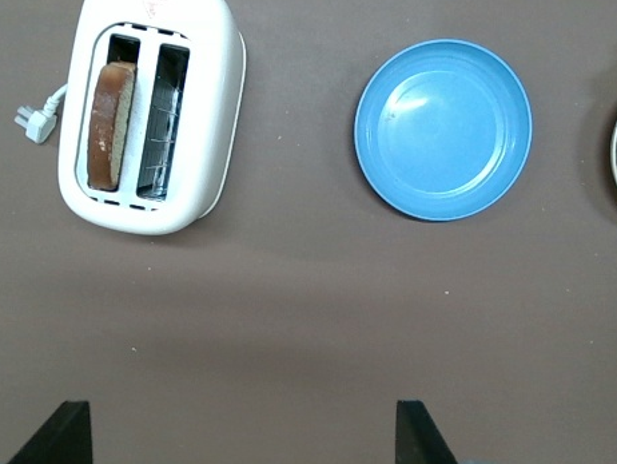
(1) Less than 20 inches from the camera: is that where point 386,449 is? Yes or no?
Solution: No.
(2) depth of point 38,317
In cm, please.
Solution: 60.3
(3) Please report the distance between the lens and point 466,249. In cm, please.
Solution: 62.7
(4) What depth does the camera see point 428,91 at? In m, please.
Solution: 0.585
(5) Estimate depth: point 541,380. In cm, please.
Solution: 65.9
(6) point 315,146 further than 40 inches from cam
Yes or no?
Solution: No.
